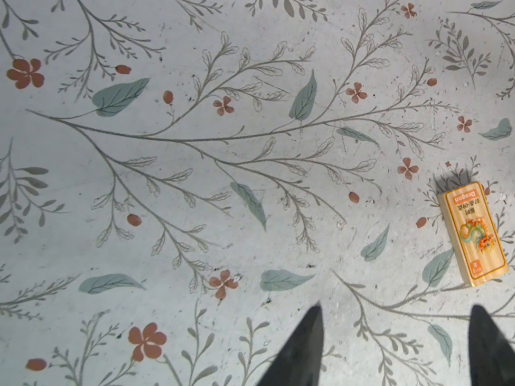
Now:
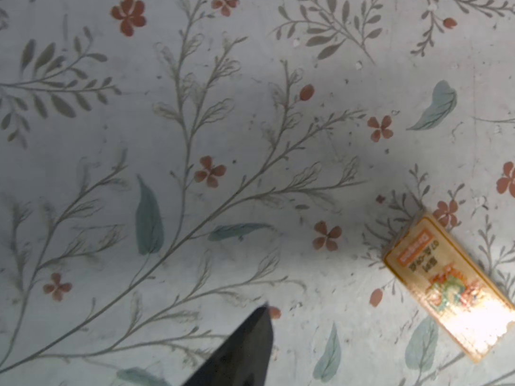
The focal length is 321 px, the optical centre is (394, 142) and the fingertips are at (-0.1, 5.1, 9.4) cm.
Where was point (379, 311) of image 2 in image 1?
[419, 232]
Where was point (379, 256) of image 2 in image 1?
[435, 196]
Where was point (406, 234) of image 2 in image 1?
[463, 187]
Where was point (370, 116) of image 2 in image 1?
[461, 115]
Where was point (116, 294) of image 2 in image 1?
[259, 131]
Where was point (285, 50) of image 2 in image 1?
[430, 53]
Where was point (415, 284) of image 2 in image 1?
[456, 218]
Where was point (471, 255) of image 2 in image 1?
[493, 220]
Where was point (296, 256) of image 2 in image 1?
[384, 170]
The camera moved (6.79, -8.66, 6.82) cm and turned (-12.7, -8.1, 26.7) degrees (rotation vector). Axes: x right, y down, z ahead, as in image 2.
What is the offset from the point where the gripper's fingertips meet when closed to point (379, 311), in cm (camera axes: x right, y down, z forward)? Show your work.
Match in image 1: (419, 232)
Lens distortion: small
With the camera's turn undone = (419, 232) rotated by (12.7, 8.1, -26.7) degrees = (484, 131)
Shift in y = 131 - 311 = -180 px
Pixels from centre = 131 - 142 = -11 px
Depth = (focal length × move down - pixels from centre × move ahead) / shift = (321 × (-8.66) - (-11) × 6.82) / (-180) = (-2779.86 - (-75.02)) / (-180) = -2704.84 / (-180) = 15.0 cm
Right of the camera ≈ -0.7 cm
Down from the camera ≈ 7.4 cm
Offset = (right, down, depth) - fingertips = (-0.7, 7.4, 15.0) - (-0.1, 5.1, 9.4) = (-0.6, 2.3, 5.6) cm
Between the fingers? no
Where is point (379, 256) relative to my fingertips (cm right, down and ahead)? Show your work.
Match in image 1: (435, 196)
Lens distortion: small
With the camera's turn undone = (435, 196) rotated by (12.7, 8.1, -26.7) degrees = (485, 92)
Shift in y = 92 - 256 = -164 px
Pixels from centre = 92 - 142 = -50 px
Depth = (focal length × move down - pixels from centre × move ahead) / shift = (321 × (-8.66) - (-50) × 6.82) / (-164) = (-2779.86 - (-341)) / (-164) = -2438.86 / (-164) = 14.9 cm
Right of the camera ≈ -0.7 cm
Down from the camera ≈ 4.9 cm
Offset = (right, down, depth) - fingertips = (-0.7, 4.9, 14.9) - (-0.1, 5.1, 9.4) = (-0.6, -0.2, 5.5) cm
Between the fingers? no
